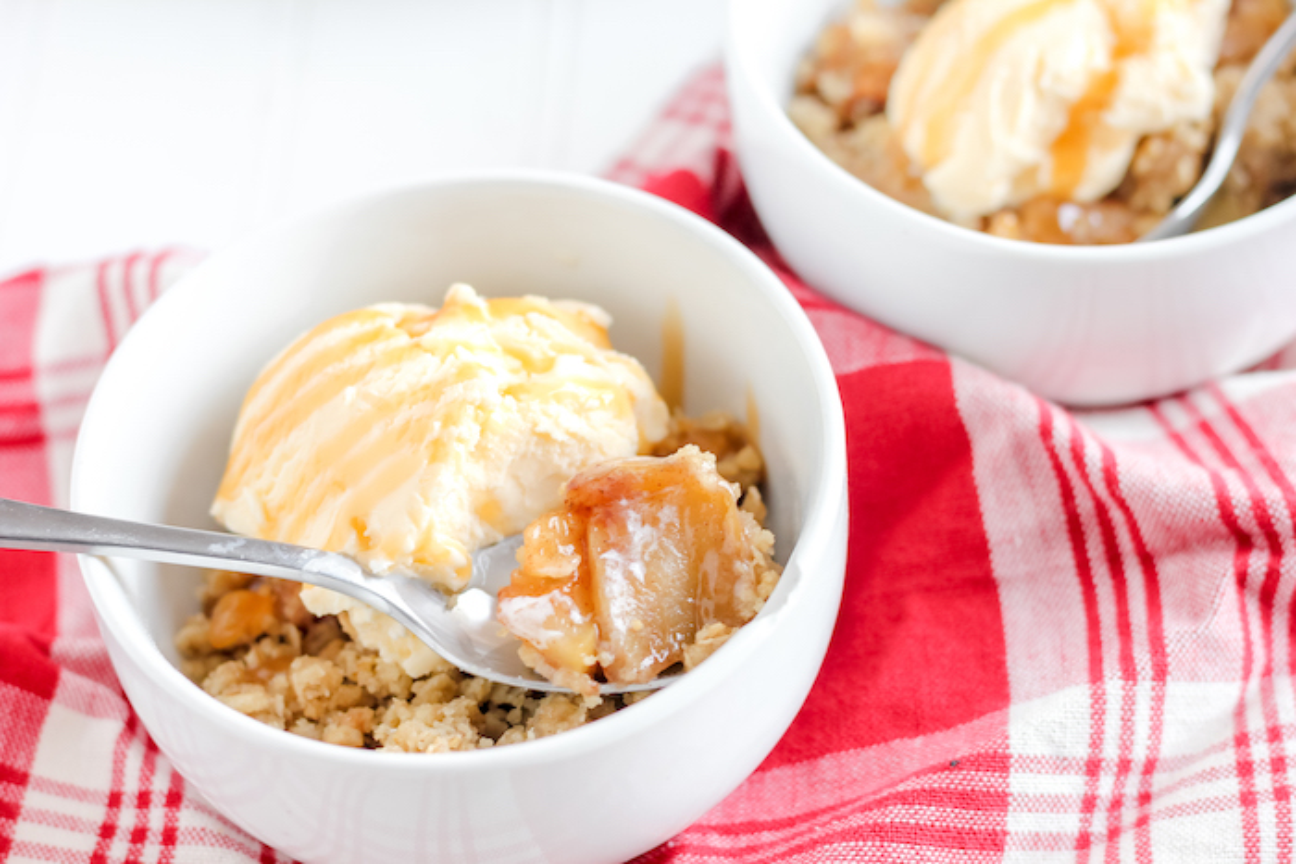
**How wide does the hand have to open to take the cooked apple chunk at (637, 572), in centimetres? Round it.**
4 centimeters

**What's the range from the camera to the rim of white bowl at (587, 731), in centimetres? Round it.**
26 centimeters

**How wide is the rim of white bowl at (587, 731) where the fingers would close on it, in centimetres? Round it.**
11 centimeters

